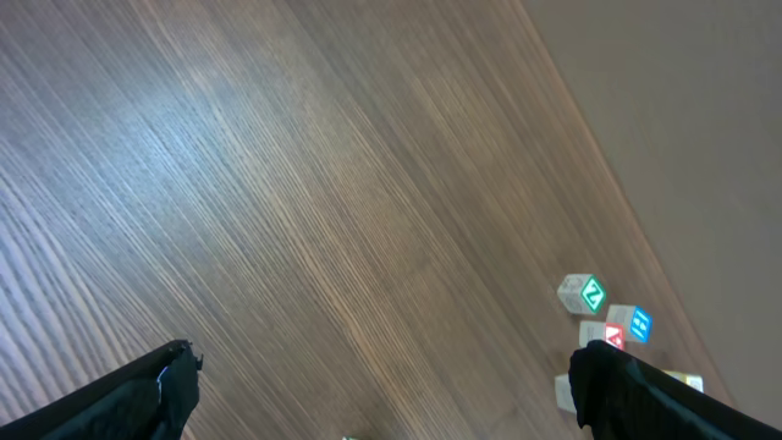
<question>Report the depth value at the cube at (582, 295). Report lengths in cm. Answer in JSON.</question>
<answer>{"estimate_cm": 39.0}</answer>
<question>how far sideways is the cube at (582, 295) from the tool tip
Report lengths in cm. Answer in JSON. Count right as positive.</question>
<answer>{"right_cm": 18.9}</answer>
